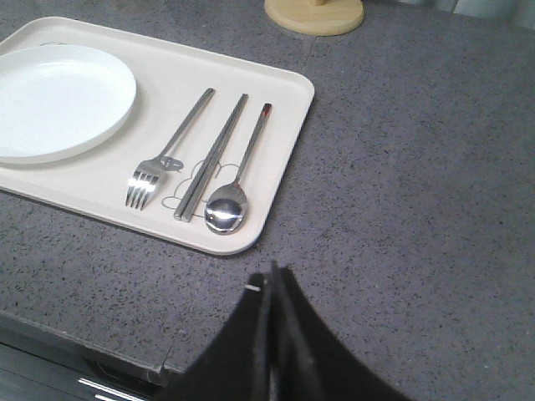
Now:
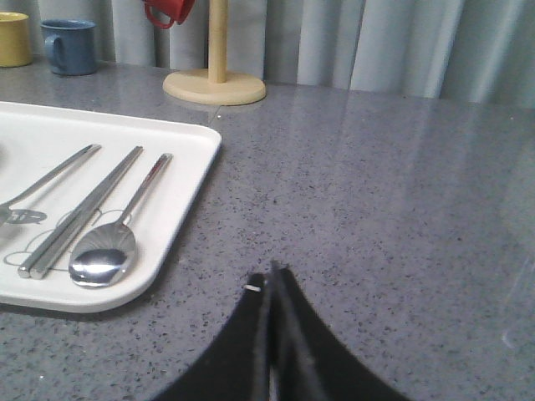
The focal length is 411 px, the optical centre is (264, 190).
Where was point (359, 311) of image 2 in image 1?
[398, 278]
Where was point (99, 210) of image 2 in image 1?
[219, 163]
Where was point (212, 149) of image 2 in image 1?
[305, 101]
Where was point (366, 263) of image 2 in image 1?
[414, 237]
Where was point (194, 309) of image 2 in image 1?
[284, 259]
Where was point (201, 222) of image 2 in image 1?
[292, 182]
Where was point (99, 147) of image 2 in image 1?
[214, 91]
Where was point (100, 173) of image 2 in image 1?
[216, 122]
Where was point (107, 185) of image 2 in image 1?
[223, 138]
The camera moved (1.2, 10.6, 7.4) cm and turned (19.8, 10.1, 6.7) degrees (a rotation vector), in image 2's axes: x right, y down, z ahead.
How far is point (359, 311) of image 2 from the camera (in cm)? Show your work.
In image 1: (398, 278)
Lens distortion: small
Without the rotation = (398, 278) rotated by (-19.8, -10.1, -6.7) degrees = (353, 422)
Parallax in y = 422 - 311 = 111 px
Pixels from centre = 422 - 190 = 232 px
Depth = (focal length * move down - pixels from centre * move ahead) / parallax = (411 * 10.6 - 232 * 7.4) / 111 = (4356.6 - 1716.8) / 111 = 2639.8 / 111 = 23.8 cm
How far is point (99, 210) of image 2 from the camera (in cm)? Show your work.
In image 1: (219, 163)
Lens distortion: small
Without the rotation = (219, 163) rotated by (-19.8, -10.1, -6.7) degrees = (145, 321)
Parallax in y = 321 - 210 = 111 px
Pixels from centre = 321 - 190 = 131 px
Depth = (focal length * move down - pixels from centre * move ahead) / parallax = (411 * 10.6 - 131 * 7.4) / 111 = (4356.6 - 969.4) / 111 = 3387.2 / 111 = 30.5 cm
